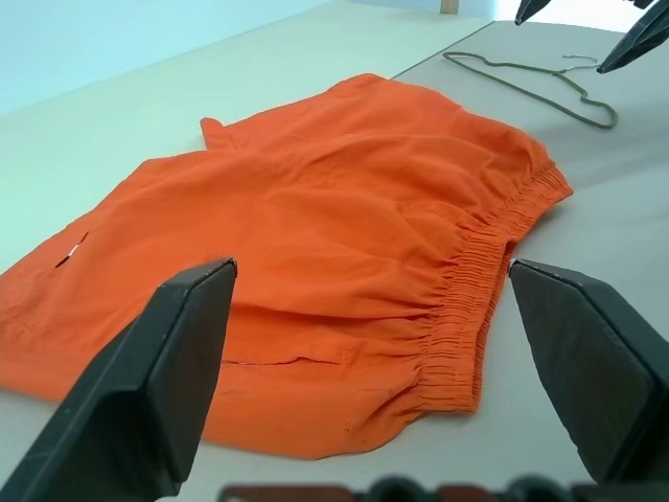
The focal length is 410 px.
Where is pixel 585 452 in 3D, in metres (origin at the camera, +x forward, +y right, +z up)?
(0.073, 0.045, -0.036)

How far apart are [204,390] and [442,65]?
62.7cm

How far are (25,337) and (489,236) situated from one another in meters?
0.312

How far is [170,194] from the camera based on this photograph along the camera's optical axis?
34.0 centimetres

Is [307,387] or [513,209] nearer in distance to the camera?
[307,387]

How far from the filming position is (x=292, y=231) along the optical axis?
0.320 m

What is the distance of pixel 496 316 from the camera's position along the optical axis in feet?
0.889

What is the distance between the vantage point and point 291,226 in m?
0.324

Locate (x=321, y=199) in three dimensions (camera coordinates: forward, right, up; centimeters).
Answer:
(33.4, -0.9, 4.2)

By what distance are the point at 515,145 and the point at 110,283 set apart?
337 millimetres

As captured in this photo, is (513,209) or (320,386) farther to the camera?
(513,209)

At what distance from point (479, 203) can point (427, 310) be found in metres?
0.117

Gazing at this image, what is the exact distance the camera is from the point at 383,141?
1.199 ft

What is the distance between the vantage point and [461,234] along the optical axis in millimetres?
296

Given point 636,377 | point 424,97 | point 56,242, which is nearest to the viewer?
point 636,377

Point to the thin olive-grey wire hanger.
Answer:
(532, 81)

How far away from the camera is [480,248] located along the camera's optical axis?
284 mm

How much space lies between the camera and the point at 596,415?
0.070 m
